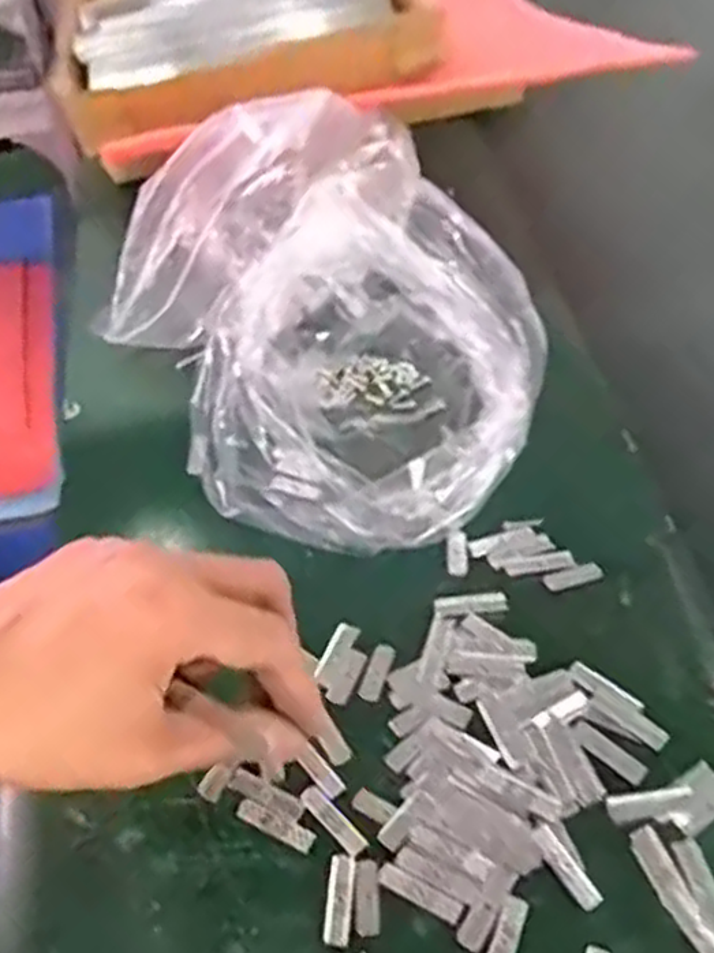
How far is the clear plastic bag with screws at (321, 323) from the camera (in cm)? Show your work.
Edge pixels: (176, 151), (469, 519)
Actual span ≈ 22.7 cm
Span in the image = √((469 - 176)² + (519 - 151)²) = 470 px
Focal length ≈ 920 px
Distance from the camera = focal length · actual span / span in the image = 920 · 22.7 / 470 = 44.4 cm
